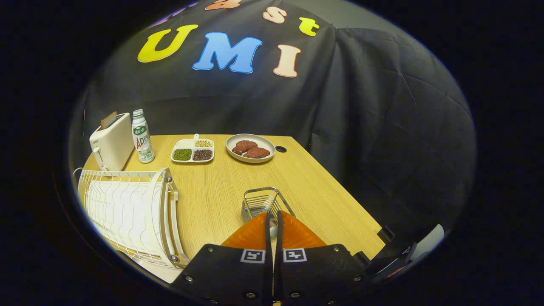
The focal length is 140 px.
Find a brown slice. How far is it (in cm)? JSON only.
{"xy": [257, 152], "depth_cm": 50.8}
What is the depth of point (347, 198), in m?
0.40
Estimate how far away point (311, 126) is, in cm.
102.4
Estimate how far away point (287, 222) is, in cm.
11.5
